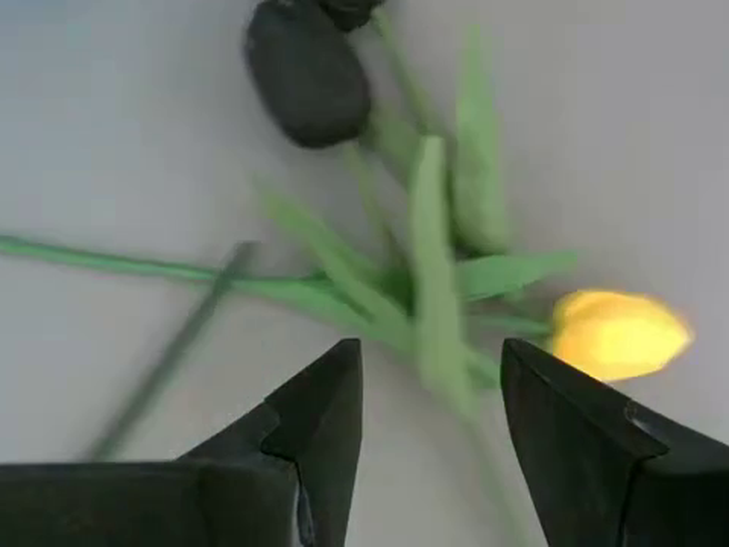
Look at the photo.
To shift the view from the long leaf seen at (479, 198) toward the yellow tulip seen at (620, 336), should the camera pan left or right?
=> Right.
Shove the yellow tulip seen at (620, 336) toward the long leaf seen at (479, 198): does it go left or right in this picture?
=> Left.
